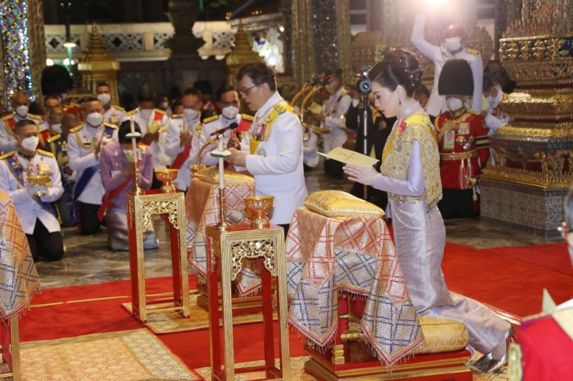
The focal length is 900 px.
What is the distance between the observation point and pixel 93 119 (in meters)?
9.70

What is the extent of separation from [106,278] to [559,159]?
4.19 meters

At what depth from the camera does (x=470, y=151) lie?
9508 millimetres

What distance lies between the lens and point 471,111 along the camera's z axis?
951 cm

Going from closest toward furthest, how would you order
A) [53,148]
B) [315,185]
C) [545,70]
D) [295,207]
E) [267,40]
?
[295,207] < [545,70] < [53,148] < [315,185] < [267,40]

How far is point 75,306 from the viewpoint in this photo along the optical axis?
6.55m

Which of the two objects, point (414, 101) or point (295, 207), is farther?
point (295, 207)

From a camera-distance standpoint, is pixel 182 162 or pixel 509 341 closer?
pixel 509 341

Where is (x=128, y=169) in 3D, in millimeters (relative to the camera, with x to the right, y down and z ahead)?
(-1499, -195, 8516)

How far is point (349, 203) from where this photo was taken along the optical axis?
4223 millimetres

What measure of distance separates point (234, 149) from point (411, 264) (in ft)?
4.74

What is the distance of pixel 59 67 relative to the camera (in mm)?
13312

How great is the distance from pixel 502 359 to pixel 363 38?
10101 mm

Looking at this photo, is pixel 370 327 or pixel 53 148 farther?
pixel 53 148

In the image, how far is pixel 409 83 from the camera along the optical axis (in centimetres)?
436

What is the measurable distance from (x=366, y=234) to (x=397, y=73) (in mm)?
797

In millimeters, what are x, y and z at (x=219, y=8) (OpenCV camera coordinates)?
(-1673, -4564, 22547)

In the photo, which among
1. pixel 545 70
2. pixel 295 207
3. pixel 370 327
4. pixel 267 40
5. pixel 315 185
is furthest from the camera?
pixel 267 40

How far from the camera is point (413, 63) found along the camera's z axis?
170 inches

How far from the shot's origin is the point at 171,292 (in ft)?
22.5

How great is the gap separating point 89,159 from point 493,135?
4.18 metres

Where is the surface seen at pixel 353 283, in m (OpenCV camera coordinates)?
(0.32, 0.44, 4.23)

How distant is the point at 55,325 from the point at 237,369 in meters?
1.88
